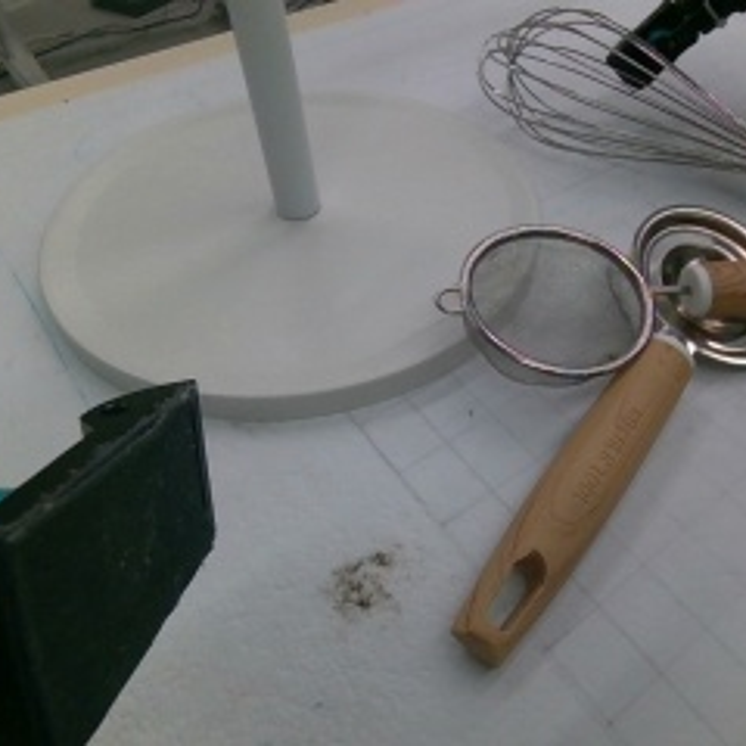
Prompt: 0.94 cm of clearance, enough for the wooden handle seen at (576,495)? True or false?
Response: false

